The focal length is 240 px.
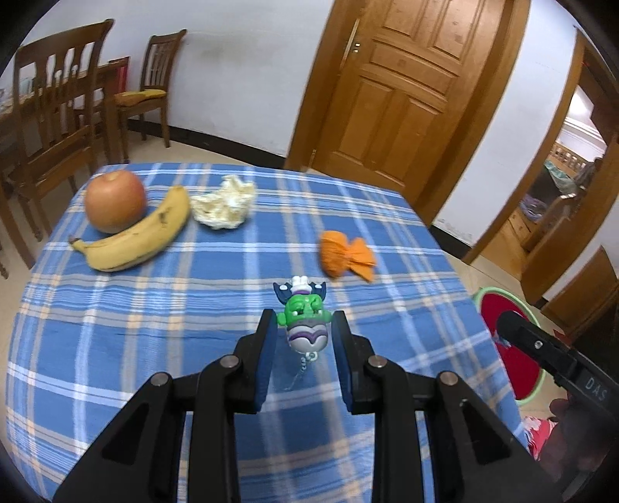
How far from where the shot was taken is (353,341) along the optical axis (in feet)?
0.300

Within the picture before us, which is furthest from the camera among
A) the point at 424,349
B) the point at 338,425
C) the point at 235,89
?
the point at 235,89

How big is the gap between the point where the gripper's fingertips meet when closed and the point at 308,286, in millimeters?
18

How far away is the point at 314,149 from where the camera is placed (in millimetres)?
1495

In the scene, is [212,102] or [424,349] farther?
[212,102]

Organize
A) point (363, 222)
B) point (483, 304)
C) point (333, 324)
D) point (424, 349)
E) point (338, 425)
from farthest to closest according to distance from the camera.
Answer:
point (483, 304)
point (363, 222)
point (424, 349)
point (338, 425)
point (333, 324)

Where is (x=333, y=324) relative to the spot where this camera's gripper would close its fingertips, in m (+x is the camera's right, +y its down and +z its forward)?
(0.013, -0.001, -0.019)

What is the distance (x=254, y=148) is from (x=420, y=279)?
1.418 m

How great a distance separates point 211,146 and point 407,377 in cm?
178.0

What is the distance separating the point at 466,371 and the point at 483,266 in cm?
171.1

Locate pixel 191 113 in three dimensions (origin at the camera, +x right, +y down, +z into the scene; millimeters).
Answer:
(-824, -1019, 1327)

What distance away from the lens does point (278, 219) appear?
0.918ft

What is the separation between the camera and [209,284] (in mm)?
195

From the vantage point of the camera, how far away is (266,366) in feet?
0.287

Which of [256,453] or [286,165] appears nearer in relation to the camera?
[256,453]

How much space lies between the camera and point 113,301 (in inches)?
5.93

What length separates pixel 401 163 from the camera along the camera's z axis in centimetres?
135.7

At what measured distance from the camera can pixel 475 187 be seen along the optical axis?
106.3 centimetres

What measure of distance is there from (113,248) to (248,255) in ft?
0.433

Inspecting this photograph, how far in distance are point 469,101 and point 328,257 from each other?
4.779 ft

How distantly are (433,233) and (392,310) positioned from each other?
1.332 meters

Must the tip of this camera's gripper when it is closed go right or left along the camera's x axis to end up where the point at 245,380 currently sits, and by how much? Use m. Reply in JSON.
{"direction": "left", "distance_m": 0.021}

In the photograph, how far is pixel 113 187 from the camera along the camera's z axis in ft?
0.542

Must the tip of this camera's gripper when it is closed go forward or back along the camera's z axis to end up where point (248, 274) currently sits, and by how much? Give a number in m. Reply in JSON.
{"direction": "forward", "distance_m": 0.084}

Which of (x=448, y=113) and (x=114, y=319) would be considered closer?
(x=114, y=319)

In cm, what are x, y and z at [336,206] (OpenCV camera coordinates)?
(4.2, -7.2, 33.7)

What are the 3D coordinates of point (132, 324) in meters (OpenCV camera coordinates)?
(-0.140, 0.054, 0.147)
